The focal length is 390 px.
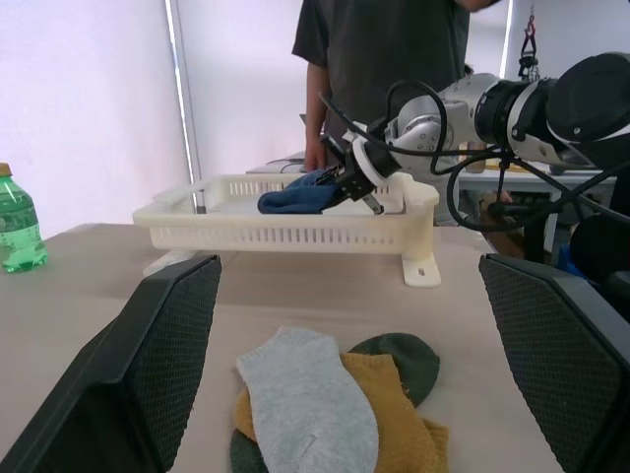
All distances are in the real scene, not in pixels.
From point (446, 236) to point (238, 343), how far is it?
0.385 meters

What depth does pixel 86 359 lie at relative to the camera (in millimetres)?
60

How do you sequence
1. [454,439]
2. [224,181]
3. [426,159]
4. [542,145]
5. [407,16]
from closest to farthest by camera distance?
[454,439] → [542,145] → [426,159] → [224,181] → [407,16]

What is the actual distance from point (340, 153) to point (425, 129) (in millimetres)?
107

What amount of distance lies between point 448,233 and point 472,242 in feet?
0.176

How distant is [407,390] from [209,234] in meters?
0.277

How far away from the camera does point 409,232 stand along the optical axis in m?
0.406

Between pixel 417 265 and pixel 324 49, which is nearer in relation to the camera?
pixel 417 265

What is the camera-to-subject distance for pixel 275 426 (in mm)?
243

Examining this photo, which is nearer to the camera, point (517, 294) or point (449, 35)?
point (517, 294)

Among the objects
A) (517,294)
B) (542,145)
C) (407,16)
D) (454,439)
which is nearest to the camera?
(517,294)

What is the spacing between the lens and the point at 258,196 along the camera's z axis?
669mm

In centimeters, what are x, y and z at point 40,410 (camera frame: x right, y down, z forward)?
(-3.9, 2.4, 5.4)

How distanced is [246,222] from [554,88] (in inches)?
12.05

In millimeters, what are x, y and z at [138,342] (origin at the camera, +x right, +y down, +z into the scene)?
(-29, 17, 62)

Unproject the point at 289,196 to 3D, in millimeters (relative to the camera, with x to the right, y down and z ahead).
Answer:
(-31, -50, 451)

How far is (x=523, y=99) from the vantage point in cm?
32.1

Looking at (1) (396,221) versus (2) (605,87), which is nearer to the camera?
(2) (605,87)

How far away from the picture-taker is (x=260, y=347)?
342 millimetres

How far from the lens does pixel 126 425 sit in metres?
0.060

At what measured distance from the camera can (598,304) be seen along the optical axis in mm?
69

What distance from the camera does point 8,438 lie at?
274mm

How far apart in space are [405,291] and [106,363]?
16.46 inches
